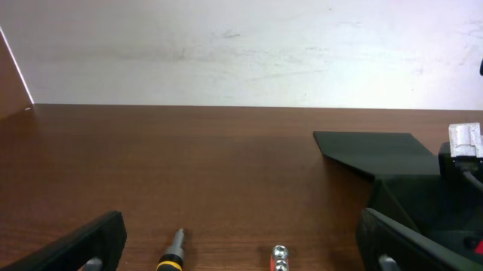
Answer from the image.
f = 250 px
Operator: How far past the fingertips, in the pointing direction, is the screwdriver?
Robot: Something like 9.1 centimeters.
Operator: sideways offset the screwdriver vs gripper
Robot: Approximately 6.7 centimeters to the left.
